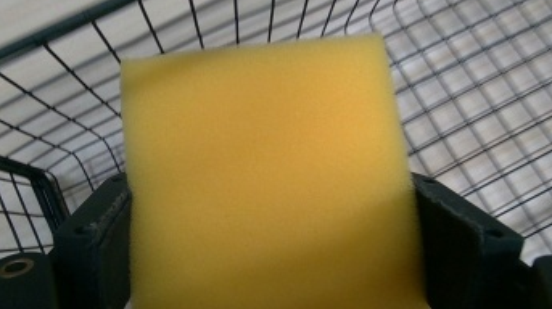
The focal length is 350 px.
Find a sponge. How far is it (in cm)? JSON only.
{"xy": [266, 198], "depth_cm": 8.3}
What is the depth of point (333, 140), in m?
0.09
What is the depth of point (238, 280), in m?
0.08
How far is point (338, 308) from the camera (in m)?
0.08
